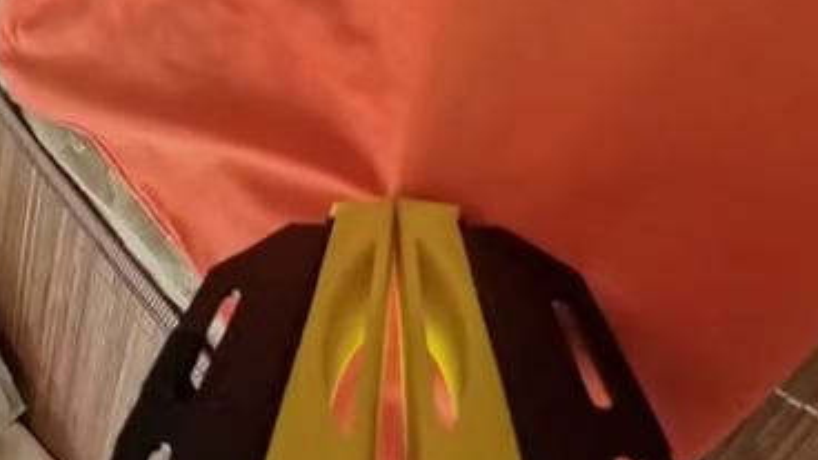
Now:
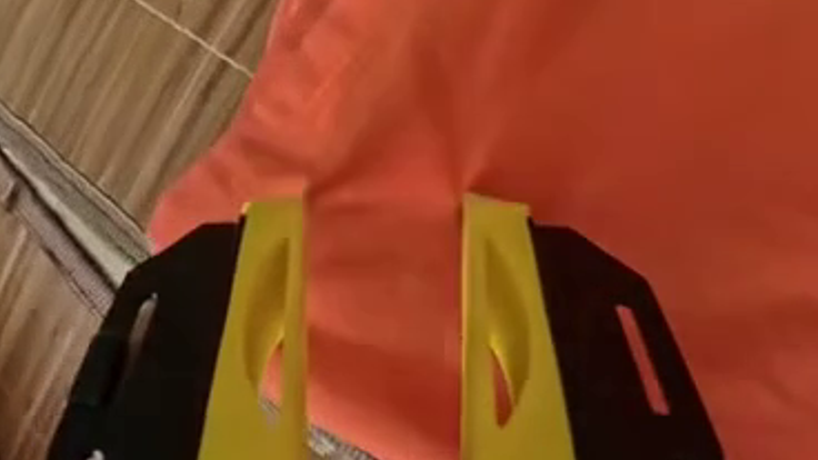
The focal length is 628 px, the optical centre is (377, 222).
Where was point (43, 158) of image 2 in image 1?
out of view
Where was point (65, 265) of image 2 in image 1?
out of view
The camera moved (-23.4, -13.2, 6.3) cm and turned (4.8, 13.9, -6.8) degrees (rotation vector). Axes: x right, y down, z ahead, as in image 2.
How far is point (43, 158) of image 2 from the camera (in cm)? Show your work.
Match in image 1: out of view, so can't triangulate
Estimated depth ≈ 29.6 cm
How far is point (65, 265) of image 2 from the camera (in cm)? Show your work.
Match in image 1: out of view, so can't triangulate
Estimated depth ≈ 29.1 cm
